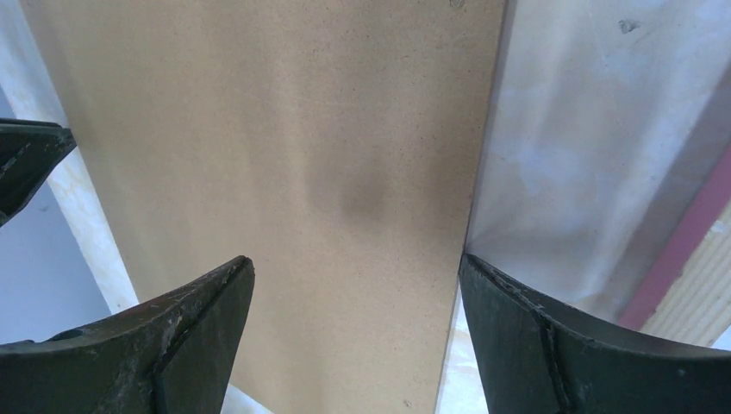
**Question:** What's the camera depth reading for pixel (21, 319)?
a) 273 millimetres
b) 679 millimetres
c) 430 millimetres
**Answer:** c

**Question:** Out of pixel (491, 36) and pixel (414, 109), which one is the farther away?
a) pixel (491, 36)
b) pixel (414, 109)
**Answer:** b

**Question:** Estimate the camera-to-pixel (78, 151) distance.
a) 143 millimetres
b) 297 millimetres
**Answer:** b

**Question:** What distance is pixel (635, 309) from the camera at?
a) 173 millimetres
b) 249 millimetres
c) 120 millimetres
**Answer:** c

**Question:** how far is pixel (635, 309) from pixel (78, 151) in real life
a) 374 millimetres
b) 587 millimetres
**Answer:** a

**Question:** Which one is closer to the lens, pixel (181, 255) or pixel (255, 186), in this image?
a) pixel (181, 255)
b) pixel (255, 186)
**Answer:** b

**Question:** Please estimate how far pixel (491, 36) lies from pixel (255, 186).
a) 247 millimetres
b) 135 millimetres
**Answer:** b

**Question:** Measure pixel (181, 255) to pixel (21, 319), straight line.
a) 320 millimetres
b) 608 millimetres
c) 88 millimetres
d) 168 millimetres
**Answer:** a

